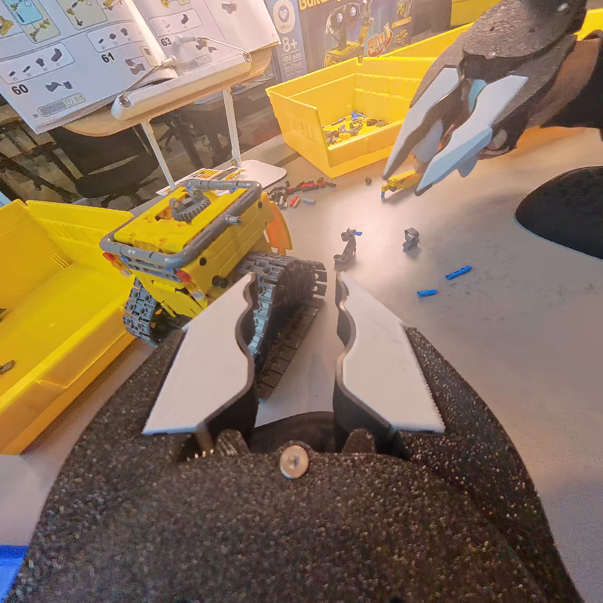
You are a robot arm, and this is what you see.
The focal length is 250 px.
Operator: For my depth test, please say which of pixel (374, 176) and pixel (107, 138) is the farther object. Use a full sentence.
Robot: From the camera's viewpoint, the farther of pixel (374, 176) and pixel (107, 138) is pixel (107, 138).
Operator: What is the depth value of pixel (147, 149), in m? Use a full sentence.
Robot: Seen from the camera, pixel (147, 149) lies at a depth of 1.837 meters.
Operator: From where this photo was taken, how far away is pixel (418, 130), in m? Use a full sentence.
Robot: The camera's distance to pixel (418, 130) comes out to 0.228 meters.
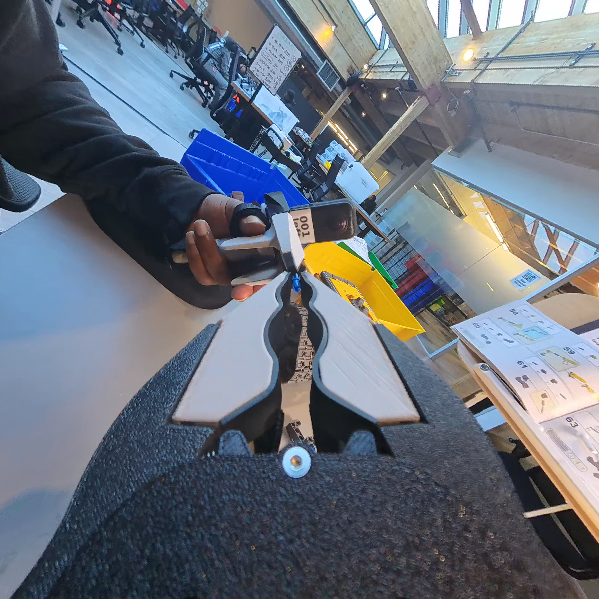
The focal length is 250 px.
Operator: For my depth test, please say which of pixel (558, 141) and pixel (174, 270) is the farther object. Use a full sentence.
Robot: From the camera's viewpoint, the farther of pixel (558, 141) and pixel (174, 270) is pixel (558, 141).
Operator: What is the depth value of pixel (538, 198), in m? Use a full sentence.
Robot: Seen from the camera, pixel (538, 198) lies at a depth of 3.807 meters.
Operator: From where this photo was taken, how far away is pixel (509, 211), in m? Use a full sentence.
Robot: The camera's distance to pixel (509, 211) comes out to 4.200 meters.
